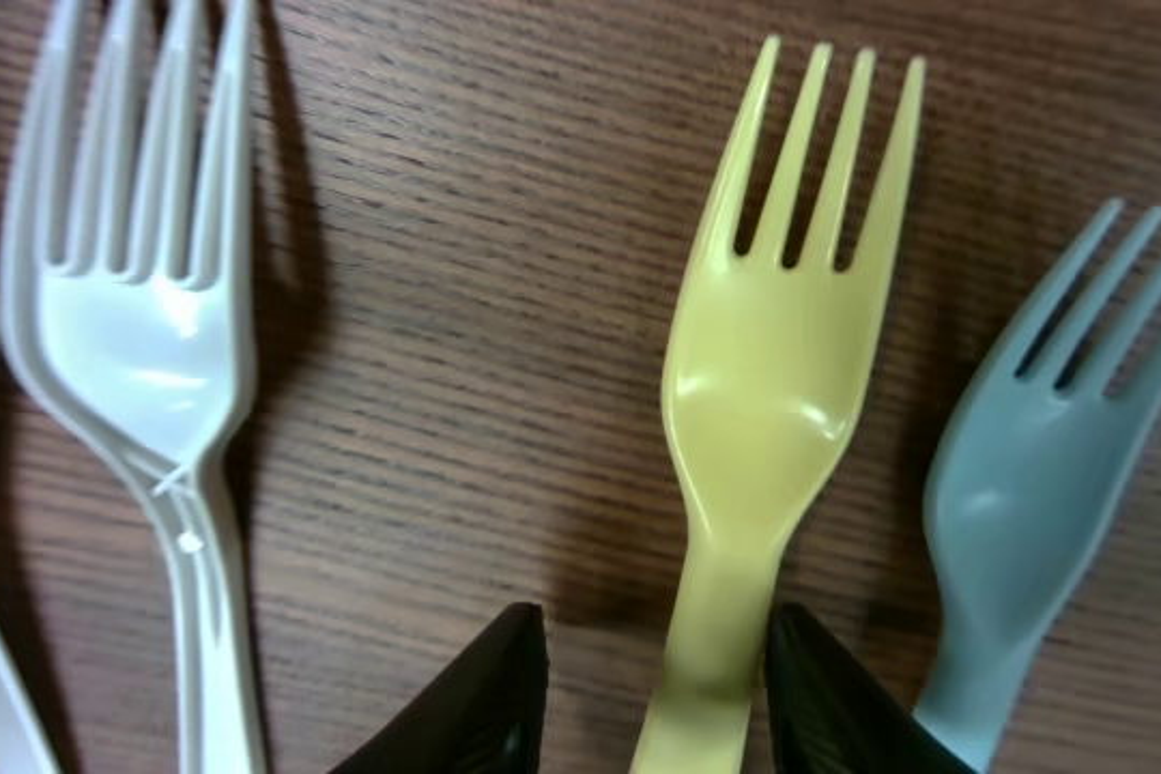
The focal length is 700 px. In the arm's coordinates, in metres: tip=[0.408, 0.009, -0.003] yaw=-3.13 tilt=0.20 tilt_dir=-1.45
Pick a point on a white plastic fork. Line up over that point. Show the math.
White plastic fork: pixel (125, 293)
Spot straight below the gripper: (657, 629)
Gap right in the picture: about -0.064 m
Gap up in the picture: about 0.047 m
Picture right, in the arm's axes = (cos(yaw), sin(yaw)) = (cos(-3.13), sin(-3.13)) = (-1.000, -0.012)
Picture up, in the arm's axes = (-sin(yaw), cos(yaw)) = (0.012, -1.000)
Move = gap right * picture right + gap up * picture up = -0.064 * (-1.000, -0.012) + 0.047 * (0.012, -1.000) = (0.065, -0.046) m
Goal = tip + move = (0.408, 0.009) + (0.065, -0.046) = (0.473, -0.037) m
Length of the move = sqrt(0.065^2 + (-0.046)^2) = 0.080 m
Lined up already (within 0.02 m)? 0.080 >= 0.02, so no
